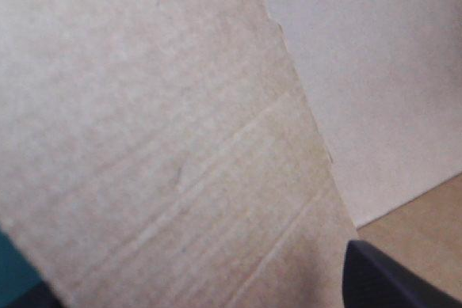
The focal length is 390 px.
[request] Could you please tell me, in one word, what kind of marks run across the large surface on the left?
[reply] Lines
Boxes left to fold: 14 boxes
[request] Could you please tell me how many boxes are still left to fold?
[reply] 14 boxes
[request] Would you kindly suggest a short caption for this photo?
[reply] Close-up of creased brown cardboard
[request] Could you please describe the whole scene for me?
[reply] The view is a slightly blurry close-up, mostly filled by a light brown, cardboard-like sheet with faint diagonal creases. A paler, smooth surface shows at the upper right, with a browner area below it. Dark shapes appear at the bottom right and bottom left, and there is a bit of dark teal at the left edge.
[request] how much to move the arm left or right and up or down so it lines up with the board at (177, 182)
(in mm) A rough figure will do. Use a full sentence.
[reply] For a straight-on approach to the board at (177, 182), shift the end effector 12 mm left and 35 mm up.
